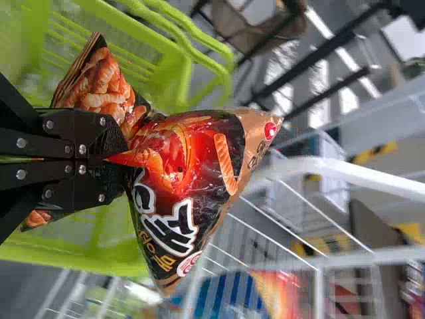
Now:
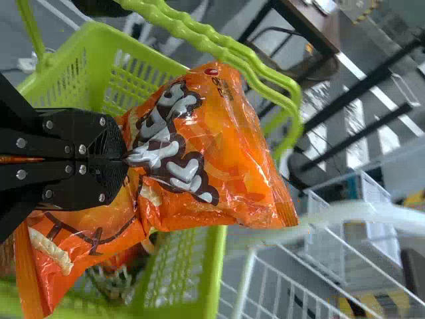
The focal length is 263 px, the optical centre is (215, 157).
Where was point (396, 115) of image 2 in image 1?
[356, 78]
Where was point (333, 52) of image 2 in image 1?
[301, 9]
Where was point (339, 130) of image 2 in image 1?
[303, 90]
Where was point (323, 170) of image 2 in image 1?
[287, 129]
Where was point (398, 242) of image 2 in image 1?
[349, 195]
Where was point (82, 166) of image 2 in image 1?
on the gripper
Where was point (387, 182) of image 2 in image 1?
[343, 141]
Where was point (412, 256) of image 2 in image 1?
[356, 206]
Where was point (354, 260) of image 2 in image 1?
[310, 211]
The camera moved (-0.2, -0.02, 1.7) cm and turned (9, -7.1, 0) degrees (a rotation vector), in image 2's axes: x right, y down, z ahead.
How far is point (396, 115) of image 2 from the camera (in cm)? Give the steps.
Match in image 1: (356, 78)
Lens distortion: small
With the camera's turn undone = (356, 78) rotated by (-9, 7.1, 0) degrees = (395, 117)
Shift in y = 117 - 115 = 2 px, too small to triangulate
Estimated depth ≈ 155.9 cm
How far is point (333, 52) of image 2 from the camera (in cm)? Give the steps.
Match in image 1: (301, 9)
Lens distortion: small
With the camera's turn undone = (301, 9) rotated by (-9, 7.1, 0) degrees = (331, 54)
Shift in x = 331 - 333 = -2 px, too small to triangulate
Estimated depth ≈ 101.3 cm
